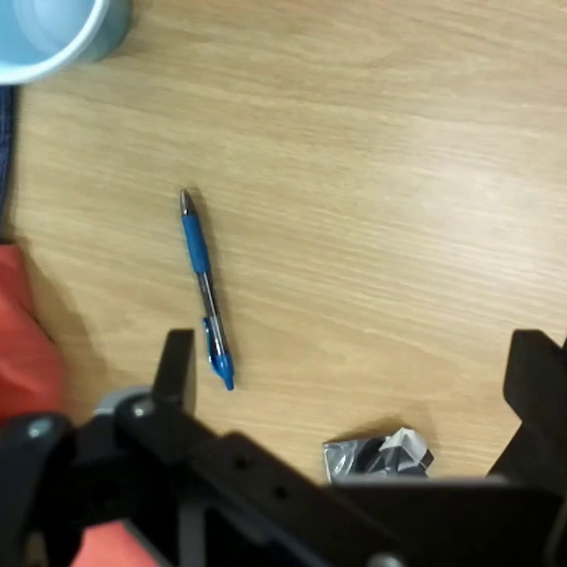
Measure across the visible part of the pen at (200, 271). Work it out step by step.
True size ≈ 13.8 cm
Endpoints: (182, 190), (227, 389)
Apparent size = √((227 − 182)² + (389 − 190)²) = 204 px
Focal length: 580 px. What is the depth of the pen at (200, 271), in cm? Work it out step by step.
Depth = focal length × true size ÷ apparent size = 580 × 13.8 ÷ 204 = 39.2 cm
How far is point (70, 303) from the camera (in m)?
0.39
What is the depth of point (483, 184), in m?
0.36
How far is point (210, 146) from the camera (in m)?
0.36
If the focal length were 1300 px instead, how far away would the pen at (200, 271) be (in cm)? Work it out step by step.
Depth = focal length × true size ÷ apparent size = 1300 × 13.8 ÷ 204 = 87.9 cm
